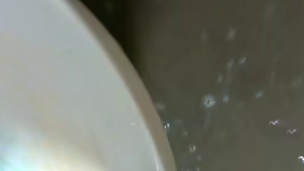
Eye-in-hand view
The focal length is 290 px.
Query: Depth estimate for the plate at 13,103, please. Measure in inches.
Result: 5.0 inches
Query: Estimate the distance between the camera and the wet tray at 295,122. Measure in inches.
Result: 4.5 inches
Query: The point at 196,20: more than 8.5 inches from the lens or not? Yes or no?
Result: no
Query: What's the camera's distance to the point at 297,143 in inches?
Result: 4.6 inches
